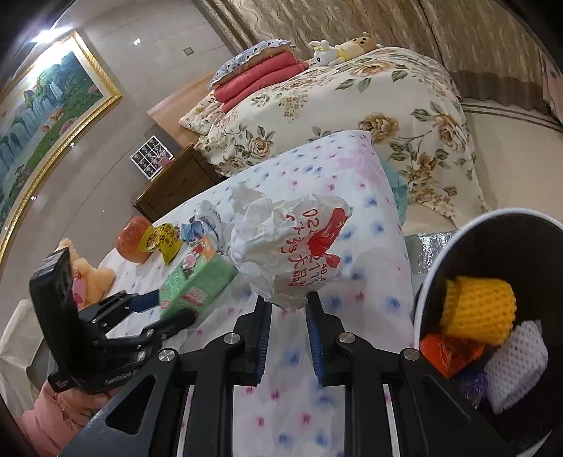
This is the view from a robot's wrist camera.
| pixel (362, 92)-pixel (400, 192) closer to camera | pixel (400, 192) |
| 3D dist pixel (208, 130) to pixel (381, 267) | 1552 mm |
| Distance (pixel (113, 149), pixel (362, 92)) | 1647 mm |
